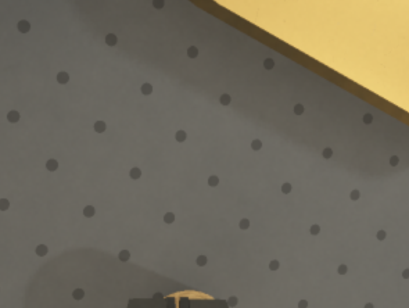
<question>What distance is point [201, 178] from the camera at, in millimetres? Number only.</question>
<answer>243</answer>
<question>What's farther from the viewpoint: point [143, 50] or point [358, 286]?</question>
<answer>point [358, 286]</answer>
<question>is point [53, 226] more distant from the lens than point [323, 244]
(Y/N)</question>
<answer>N</answer>
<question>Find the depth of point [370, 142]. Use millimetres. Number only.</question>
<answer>263</answer>
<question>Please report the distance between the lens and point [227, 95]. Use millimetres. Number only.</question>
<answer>243</answer>
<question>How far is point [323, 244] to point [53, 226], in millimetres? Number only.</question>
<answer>93</answer>
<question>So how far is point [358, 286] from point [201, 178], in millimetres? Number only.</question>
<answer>71</answer>
